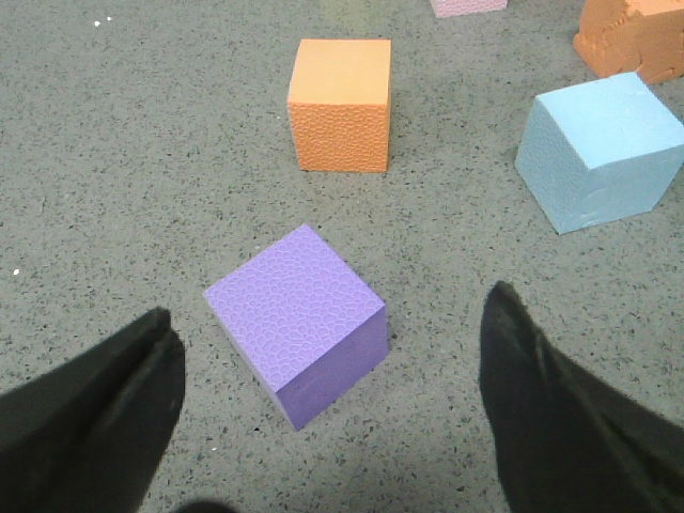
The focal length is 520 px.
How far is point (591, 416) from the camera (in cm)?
7.5
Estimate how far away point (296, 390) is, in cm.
22.2
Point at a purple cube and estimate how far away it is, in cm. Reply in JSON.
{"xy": [305, 321], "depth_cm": 22.6}
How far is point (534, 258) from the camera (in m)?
0.305
